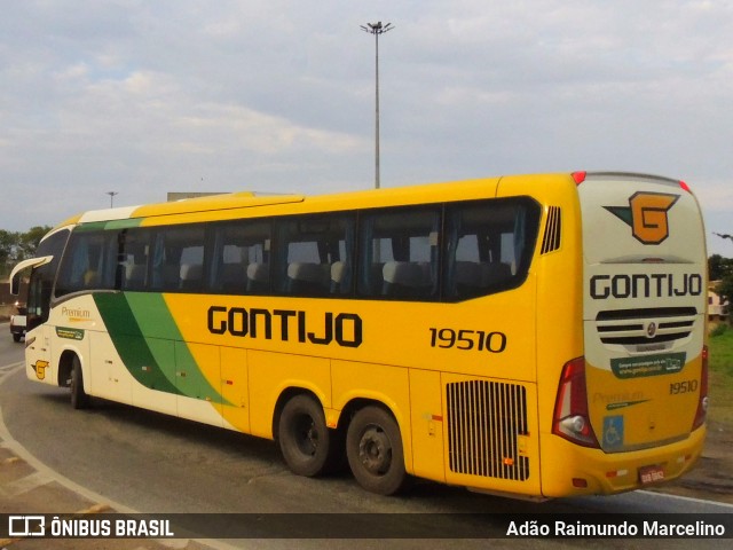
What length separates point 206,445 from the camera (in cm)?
1169

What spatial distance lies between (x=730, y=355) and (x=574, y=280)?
17.5 metres

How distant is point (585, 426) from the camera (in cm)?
698

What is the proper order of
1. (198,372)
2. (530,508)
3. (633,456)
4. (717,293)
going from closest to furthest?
(633,456) → (530,508) → (198,372) → (717,293)

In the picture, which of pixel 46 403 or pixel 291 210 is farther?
pixel 46 403

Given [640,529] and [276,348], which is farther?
[276,348]

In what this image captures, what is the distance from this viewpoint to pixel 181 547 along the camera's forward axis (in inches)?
279

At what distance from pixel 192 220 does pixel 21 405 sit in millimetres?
5783

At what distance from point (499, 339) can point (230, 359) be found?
4.46 m

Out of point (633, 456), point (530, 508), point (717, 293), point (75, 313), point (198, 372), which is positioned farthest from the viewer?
point (717, 293)

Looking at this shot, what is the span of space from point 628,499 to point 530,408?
2.61m

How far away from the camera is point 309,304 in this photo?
9.57m

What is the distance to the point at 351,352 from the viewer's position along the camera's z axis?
8.98 meters

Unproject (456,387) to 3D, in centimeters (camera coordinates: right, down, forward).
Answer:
(81, 102, 777)

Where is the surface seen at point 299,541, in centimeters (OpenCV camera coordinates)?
(-57, 225, 730)

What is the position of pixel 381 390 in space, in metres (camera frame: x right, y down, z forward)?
(0.15, 1.15, 8.62)

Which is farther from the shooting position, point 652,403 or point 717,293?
point 717,293

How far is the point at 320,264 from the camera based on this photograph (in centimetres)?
952

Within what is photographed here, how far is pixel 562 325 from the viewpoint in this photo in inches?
273

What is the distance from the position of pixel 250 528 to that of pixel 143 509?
49.2 inches

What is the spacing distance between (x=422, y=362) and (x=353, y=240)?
5.55ft

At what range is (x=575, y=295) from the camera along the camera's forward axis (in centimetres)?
696

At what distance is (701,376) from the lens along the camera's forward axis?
802 centimetres
